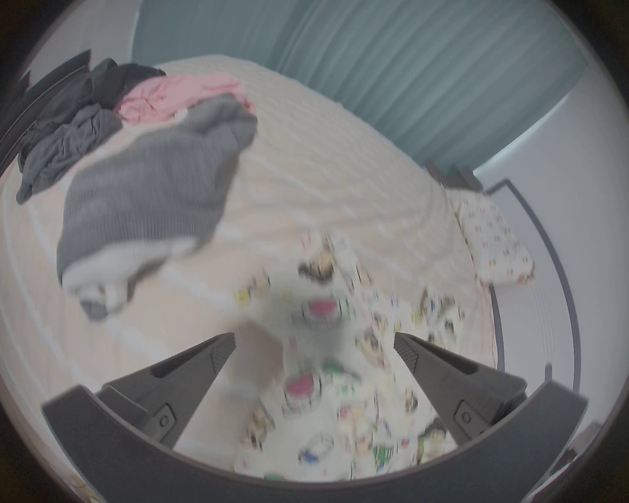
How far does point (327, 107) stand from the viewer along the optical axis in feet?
1.973

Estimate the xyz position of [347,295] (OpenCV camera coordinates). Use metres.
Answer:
(0.039, 0.053, 0.194)

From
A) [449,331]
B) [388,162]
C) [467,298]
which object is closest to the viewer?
[449,331]

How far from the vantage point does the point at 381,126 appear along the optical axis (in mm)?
1014

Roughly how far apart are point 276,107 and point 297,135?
16.3cm

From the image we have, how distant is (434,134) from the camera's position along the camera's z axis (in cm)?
93.5

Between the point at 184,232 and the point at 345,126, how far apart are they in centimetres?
67.8

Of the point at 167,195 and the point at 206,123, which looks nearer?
the point at 167,195

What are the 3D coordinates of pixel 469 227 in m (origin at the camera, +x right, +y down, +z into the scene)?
(0.818, -0.126, 0.688)

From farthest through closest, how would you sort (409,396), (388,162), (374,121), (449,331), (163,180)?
(374,121)
(388,162)
(449,331)
(409,396)
(163,180)

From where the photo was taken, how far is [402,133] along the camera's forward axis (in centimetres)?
100.6

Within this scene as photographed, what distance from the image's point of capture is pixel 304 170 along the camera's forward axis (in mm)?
304

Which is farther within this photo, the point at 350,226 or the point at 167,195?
the point at 350,226

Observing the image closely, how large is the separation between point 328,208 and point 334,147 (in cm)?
24.7

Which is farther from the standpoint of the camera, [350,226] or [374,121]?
[374,121]

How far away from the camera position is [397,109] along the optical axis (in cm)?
87.9

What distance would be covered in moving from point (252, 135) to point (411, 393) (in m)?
0.524

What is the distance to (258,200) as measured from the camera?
226 mm

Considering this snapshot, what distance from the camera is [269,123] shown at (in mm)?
335

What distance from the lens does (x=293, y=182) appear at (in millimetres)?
276

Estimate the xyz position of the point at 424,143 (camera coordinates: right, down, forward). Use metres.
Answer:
(0.852, -0.830, 1.026)

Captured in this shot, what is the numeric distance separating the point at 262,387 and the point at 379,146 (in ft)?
2.742

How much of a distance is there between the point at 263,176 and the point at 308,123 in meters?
0.308
